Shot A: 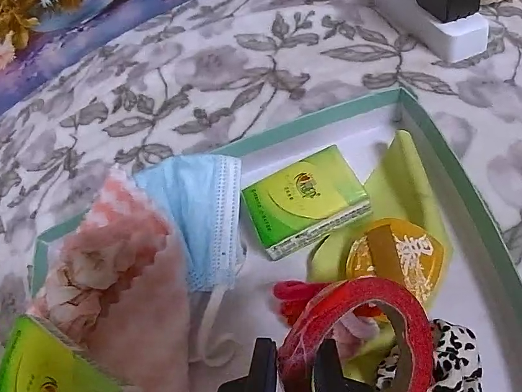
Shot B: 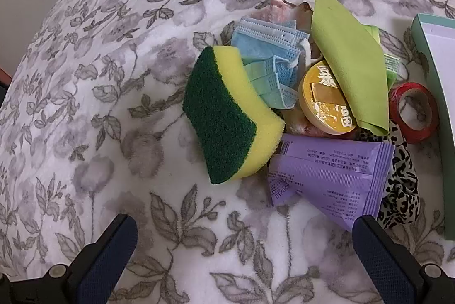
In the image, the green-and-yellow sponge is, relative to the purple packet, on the left.
